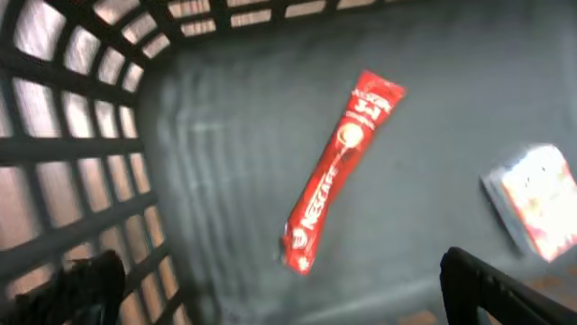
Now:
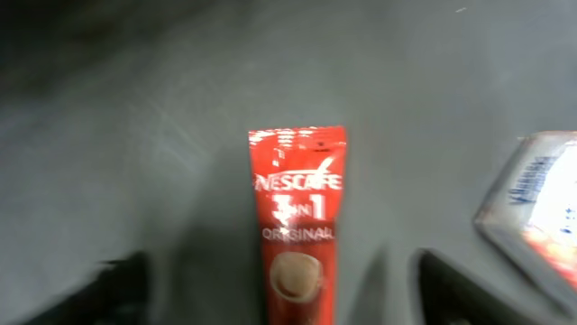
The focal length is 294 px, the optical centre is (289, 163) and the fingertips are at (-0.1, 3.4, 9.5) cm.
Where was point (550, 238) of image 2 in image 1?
[515, 187]
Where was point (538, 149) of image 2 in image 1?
[528, 151]
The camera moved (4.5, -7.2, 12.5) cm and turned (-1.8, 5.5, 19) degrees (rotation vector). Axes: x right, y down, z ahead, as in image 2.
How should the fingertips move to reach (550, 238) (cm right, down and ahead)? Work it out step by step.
In image 1: (515, 187)
Lens distortion: small
With the camera's turn undone = (515, 187) rotated by (1.8, -5.5, -19) degrees = (468, 111)
Disparity in y = 111 − 238 = -127 px
Pixels from centre = 111 − 163 = -52 px
Depth = (focal length × move down − pixels from centre × move ahead) / disparity = (294 × (-7.2) − (-52) × 12.5) / (-127) = (-2116.8 − (-650)) / (-127) = -1466.8 / (-127) = 11.5 cm
Right of the camera ≈ 10.4 cm
Down from the camera ≈ 3.0 cm
Offset = (right, down, depth) − fingertips = (10.4, 3.0, 11.5) − (-0.1, 3.4, 9.5) = (10.5, -0.4, 2.0) cm
If I closed now, would that point be between the fingertips? no
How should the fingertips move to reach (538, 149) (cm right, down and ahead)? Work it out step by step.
In image 1: (528, 151)
Lens distortion: small
With the camera's turn undone = (528, 151) rotated by (1.8, -5.5, -19) degrees = (469, 75)
Disparity in y = 75 − 149 = -74 px
Pixels from centre = 75 − 163 = -88 px
Depth = (focal length × move down − pixels from centre × move ahead) / disparity = (294 × (-7.2) − (-88) × 12.5) / (-74) = (-2116.8 − (-1100)) / (-74) = -1016.8 / (-74) = 13.7 cm
Right of the camera ≈ 11.8 cm
Down from the camera ≈ -0.7 cm
Offset = (right, down, depth) − fingertips = (11.8, -0.7, 13.7) − (-0.1, 3.4, 9.5) = (11.9, -4.1, 4.2) cm
If I closed now, would that point be between the fingertips? no
